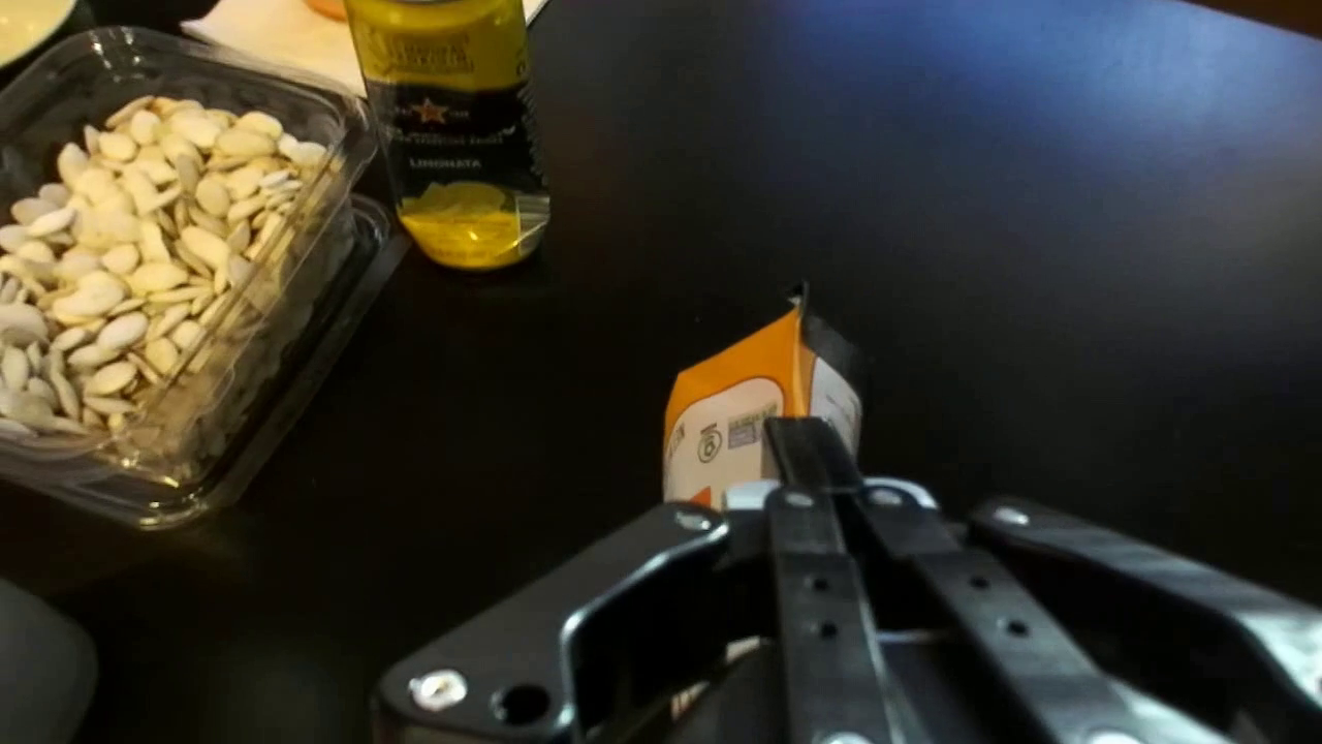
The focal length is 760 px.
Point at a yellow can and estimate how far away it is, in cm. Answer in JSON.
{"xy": [442, 48], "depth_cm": 25.3}
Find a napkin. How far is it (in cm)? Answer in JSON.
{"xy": [295, 37], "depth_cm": 44.3}
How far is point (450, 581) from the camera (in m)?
0.291
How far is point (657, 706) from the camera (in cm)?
11.4
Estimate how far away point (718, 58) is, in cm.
45.6
